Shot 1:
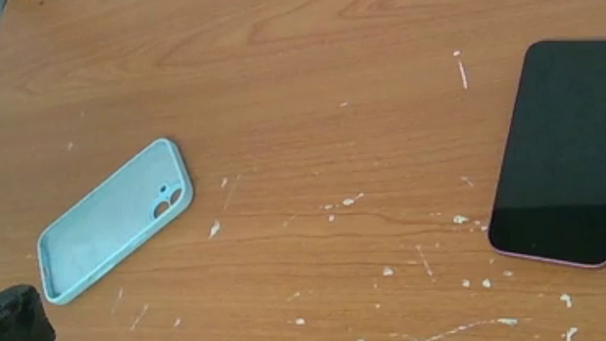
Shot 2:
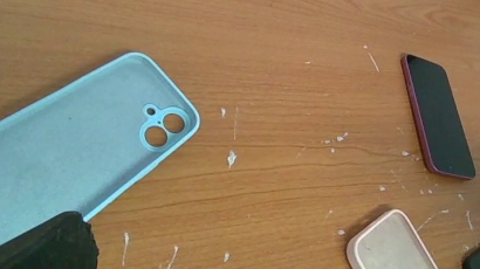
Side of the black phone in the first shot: right.
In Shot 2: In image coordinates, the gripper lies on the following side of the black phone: left.
